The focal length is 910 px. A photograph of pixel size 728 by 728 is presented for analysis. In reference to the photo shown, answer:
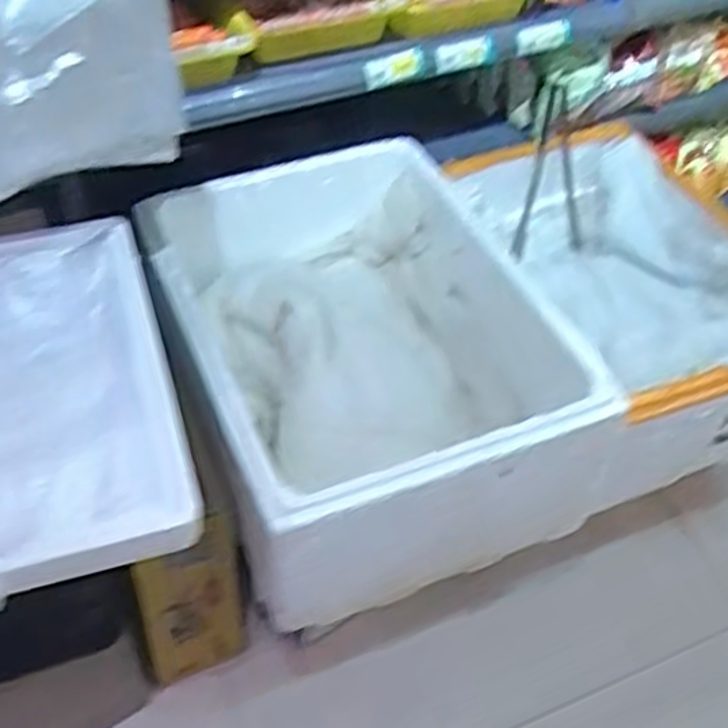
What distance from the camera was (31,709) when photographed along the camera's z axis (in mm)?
1050

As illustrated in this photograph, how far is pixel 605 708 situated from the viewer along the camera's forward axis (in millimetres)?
1298

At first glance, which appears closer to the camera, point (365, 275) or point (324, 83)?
point (324, 83)

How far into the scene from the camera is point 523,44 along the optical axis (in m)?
1.303

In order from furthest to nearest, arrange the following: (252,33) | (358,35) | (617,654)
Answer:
(617,654) > (358,35) > (252,33)

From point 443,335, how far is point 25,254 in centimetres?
55.2

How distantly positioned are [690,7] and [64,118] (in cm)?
106.9

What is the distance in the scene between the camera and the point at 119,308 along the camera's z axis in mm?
989

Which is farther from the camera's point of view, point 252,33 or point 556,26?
point 556,26

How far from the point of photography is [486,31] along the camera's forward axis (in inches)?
50.05

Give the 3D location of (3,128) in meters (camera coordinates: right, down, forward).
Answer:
(-0.340, -0.222, 0.829)

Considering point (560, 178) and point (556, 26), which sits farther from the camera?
point (560, 178)

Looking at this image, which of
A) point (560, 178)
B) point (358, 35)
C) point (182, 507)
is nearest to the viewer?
point (182, 507)

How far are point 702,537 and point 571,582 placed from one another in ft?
0.791

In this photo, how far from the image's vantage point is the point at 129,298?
0.995 meters

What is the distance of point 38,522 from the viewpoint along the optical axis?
32.42 inches

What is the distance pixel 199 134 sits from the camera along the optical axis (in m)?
1.224

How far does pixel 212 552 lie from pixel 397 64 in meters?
0.708

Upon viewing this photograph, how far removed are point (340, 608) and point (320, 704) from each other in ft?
0.930

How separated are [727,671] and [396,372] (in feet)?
2.128

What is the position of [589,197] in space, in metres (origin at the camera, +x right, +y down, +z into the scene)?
(0.372, -0.277, 1.507)

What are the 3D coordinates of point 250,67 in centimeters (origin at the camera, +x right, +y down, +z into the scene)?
(-15.0, -39.2, 117.2)

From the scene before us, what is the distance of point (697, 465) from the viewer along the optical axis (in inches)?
50.00
